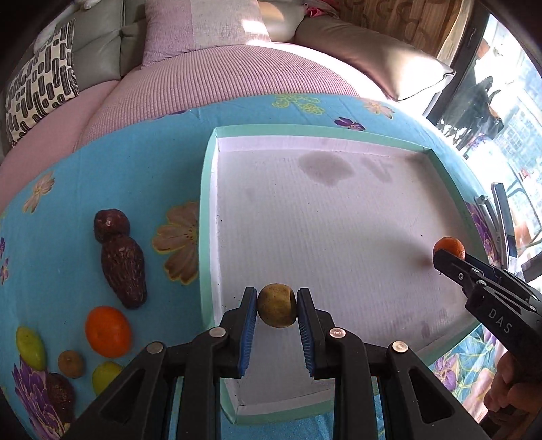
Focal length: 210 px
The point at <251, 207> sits 17.0 cm from the camera.
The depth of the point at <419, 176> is 22.3 cm.
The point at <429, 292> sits 15.3 cm from the camera.
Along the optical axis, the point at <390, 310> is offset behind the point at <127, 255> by 2.3 cm.
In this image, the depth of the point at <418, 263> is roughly 16.5 cm.
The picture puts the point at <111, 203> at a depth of 16.0 cm.
